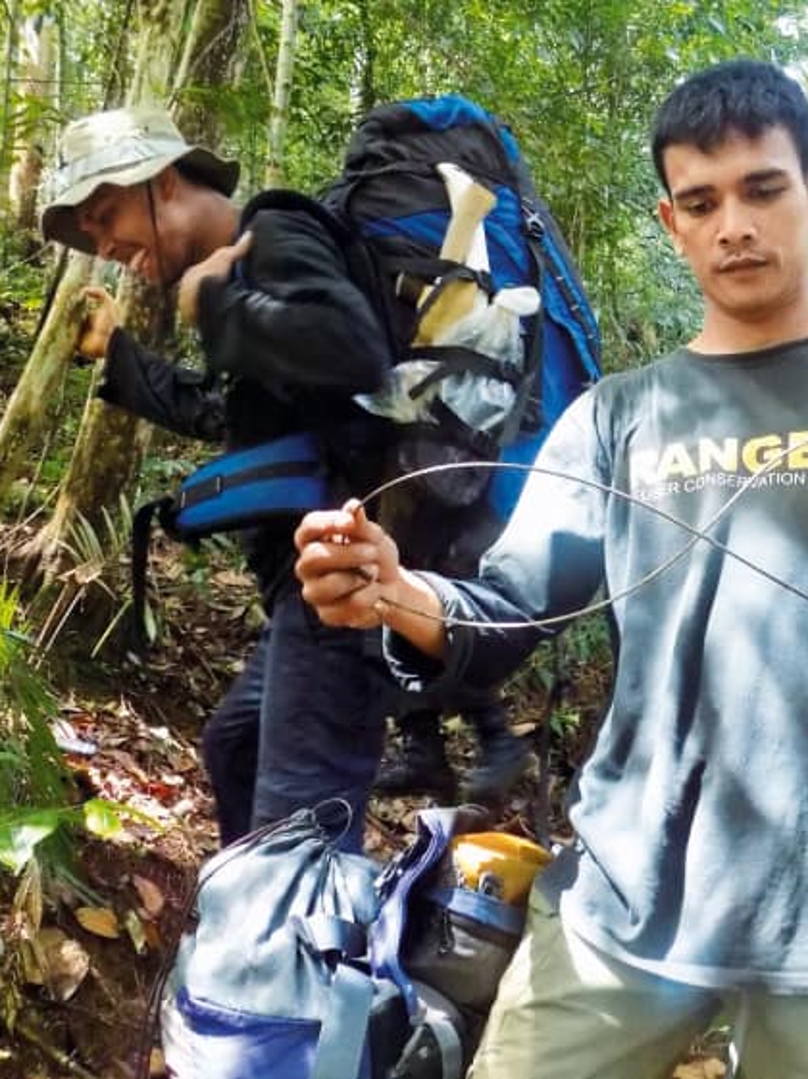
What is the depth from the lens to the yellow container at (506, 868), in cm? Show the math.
Edge pixels: (451, 844), (537, 876)
Real span across the line of sight ≈ 15.4 cm
Span in pixels = √((537 − 451)² + (876 − 844)²) = 92 px
Focal length ≈ 1040 px
Depth = focal length × real span / span in pixels = 1040 × 15.4 / 92 = 174.1 cm
